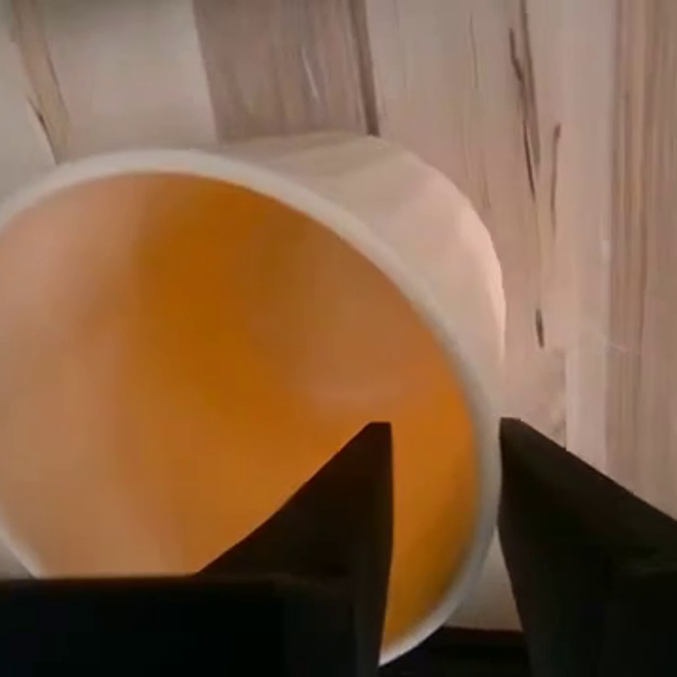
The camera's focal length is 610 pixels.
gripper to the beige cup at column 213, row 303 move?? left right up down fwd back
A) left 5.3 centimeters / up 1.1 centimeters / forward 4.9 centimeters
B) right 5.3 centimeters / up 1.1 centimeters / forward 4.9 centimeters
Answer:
A
